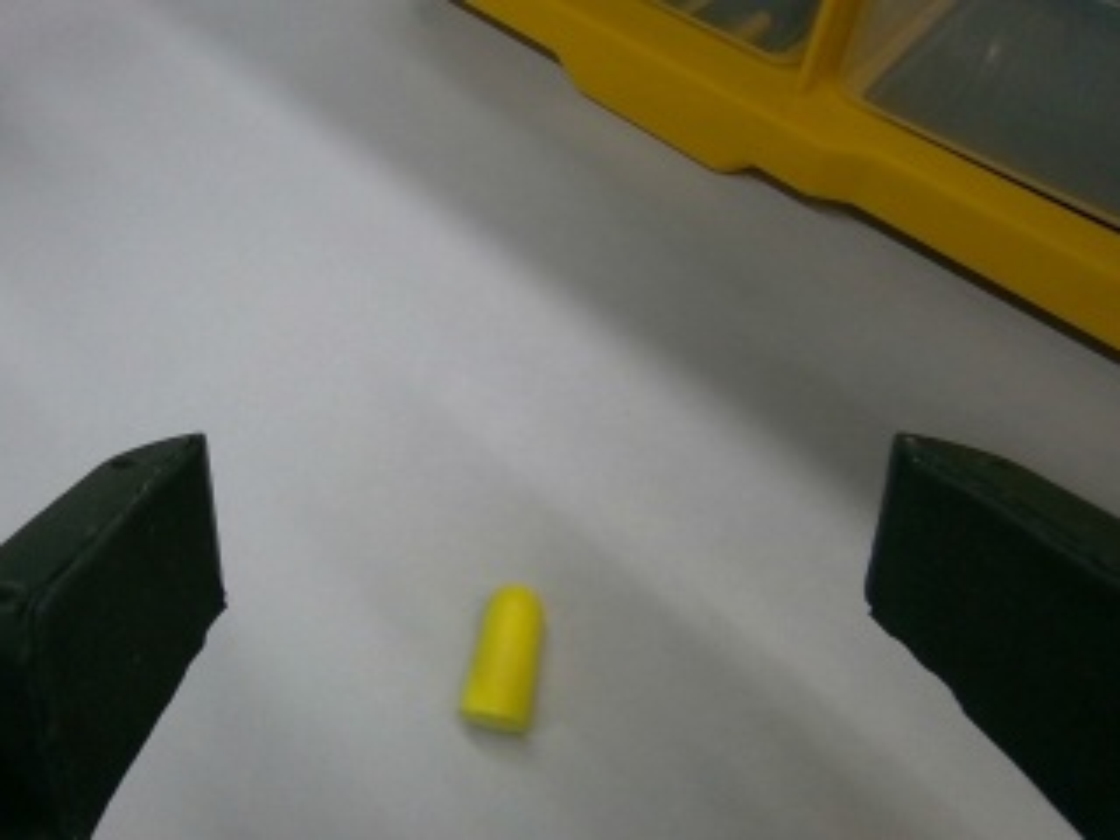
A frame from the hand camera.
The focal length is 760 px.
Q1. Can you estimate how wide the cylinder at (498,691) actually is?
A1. It measures about 1.1 cm.

